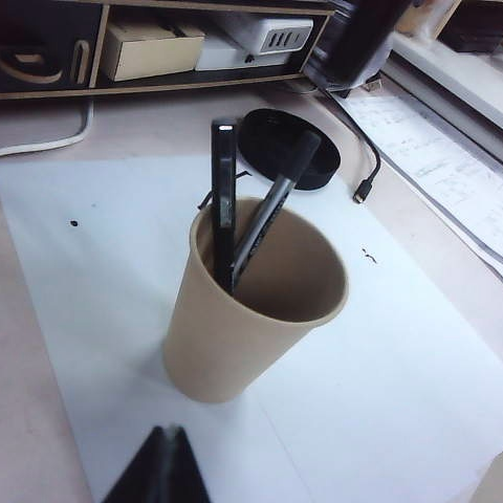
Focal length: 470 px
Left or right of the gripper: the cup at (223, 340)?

right

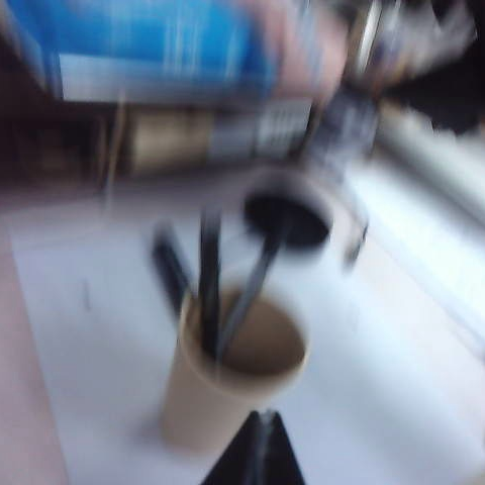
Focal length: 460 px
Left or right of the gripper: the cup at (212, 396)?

left

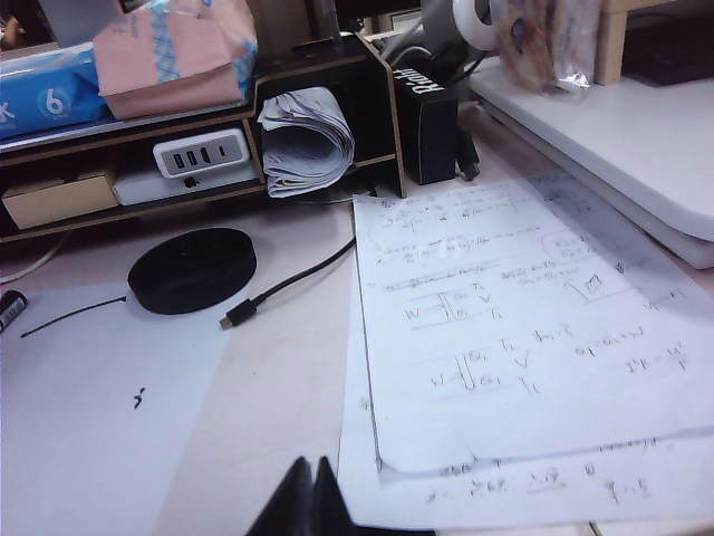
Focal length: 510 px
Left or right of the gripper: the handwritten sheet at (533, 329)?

right

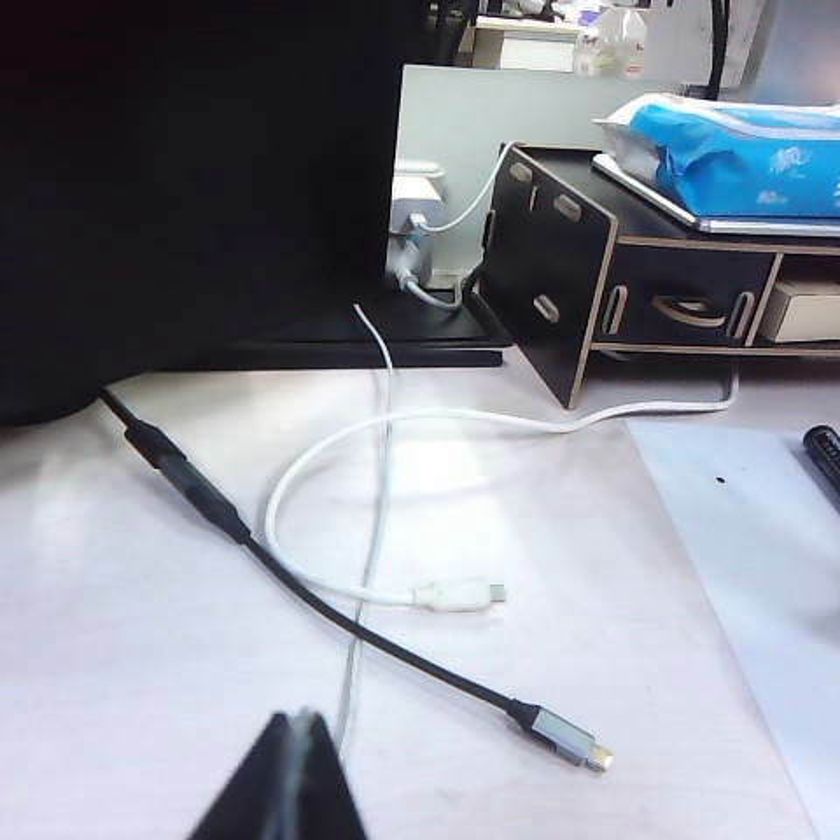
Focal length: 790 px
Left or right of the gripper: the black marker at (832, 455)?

right

